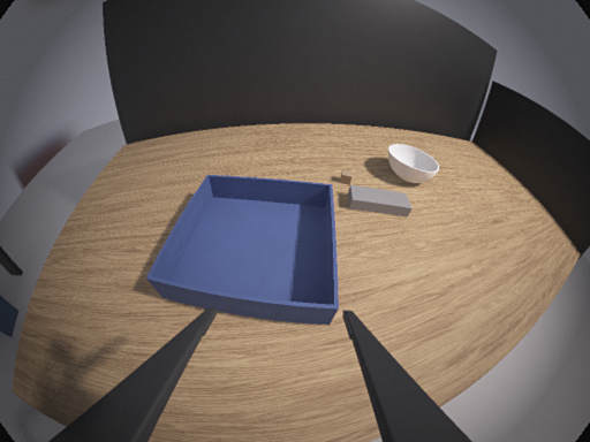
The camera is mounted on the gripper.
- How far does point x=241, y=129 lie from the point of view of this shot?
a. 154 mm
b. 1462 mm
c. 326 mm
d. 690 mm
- d
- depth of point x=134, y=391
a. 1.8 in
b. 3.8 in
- a
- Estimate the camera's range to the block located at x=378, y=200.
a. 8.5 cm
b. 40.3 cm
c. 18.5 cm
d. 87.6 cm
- b
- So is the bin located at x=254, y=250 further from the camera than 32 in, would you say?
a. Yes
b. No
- b
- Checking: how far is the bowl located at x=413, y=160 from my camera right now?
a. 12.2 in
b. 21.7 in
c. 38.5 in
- b
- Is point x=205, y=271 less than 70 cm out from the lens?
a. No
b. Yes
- b
